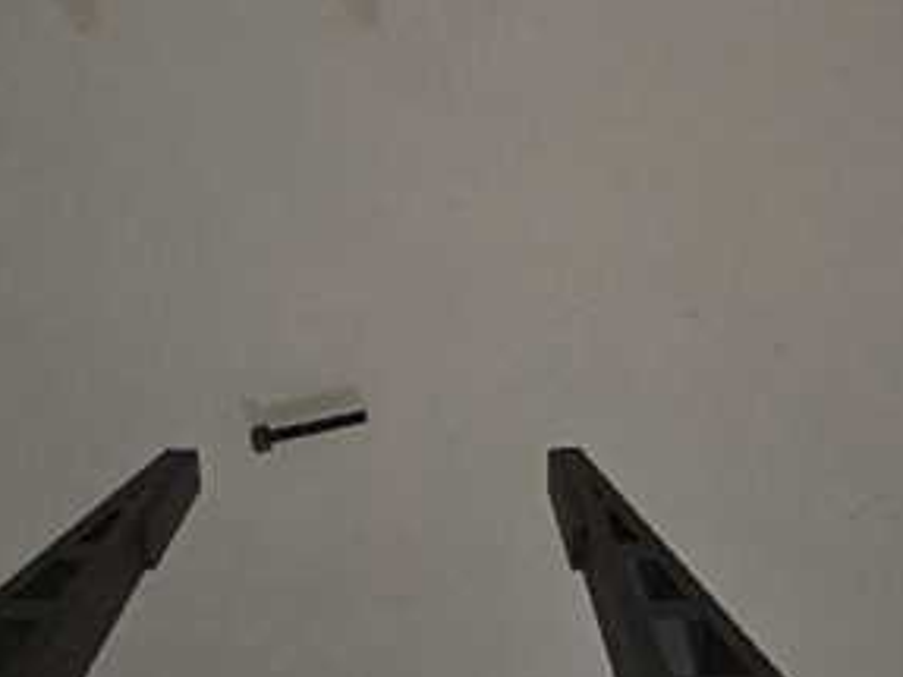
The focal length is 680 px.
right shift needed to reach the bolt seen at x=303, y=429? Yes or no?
no
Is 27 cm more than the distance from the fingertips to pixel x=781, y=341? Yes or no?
yes
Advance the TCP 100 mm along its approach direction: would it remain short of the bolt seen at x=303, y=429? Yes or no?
no
